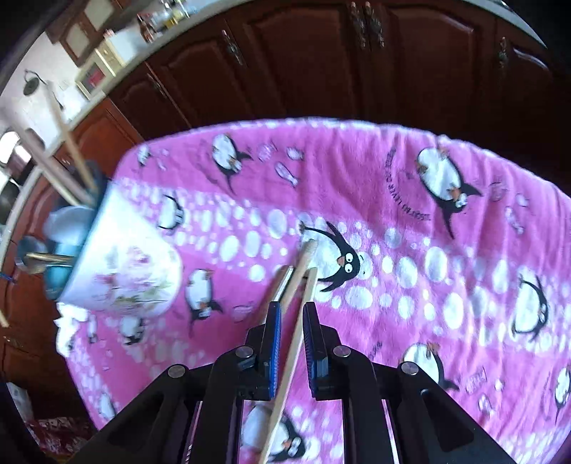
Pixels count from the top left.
**Question:** What's the depth to the pink cloth at (392, 214)?
1) 144 mm
2) 1372 mm
3) 648 mm
4) 306 mm
**Answer:** 1) 144 mm

**Question:** How much distance lies between the pink cloth at (392, 214) and the loose wooden chopstick at (289, 364), point to point?
1) 255 mm
2) 360 mm
3) 181 mm
4) 129 mm
**Answer:** 4) 129 mm

**Question:** Give the depth of the loose wooden chopstick at (289, 364) relative to the camera.
1) 139 mm
2) 210 mm
3) 316 mm
**Answer:** 1) 139 mm

**Question:** Looking at this photo, what's the depth of point (342, 313)?
1) 147 mm
2) 232 mm
**Answer:** 1) 147 mm

**Question:** Guess how far point (206, 361) is from the lens.
1) 720 mm
2) 337 mm
3) 74 mm
4) 158 mm
**Answer:** 4) 158 mm

**Question:** Would you say point (318, 81) sits under 260 mm away from the camera?
1) No
2) Yes
**Answer:** 1) No

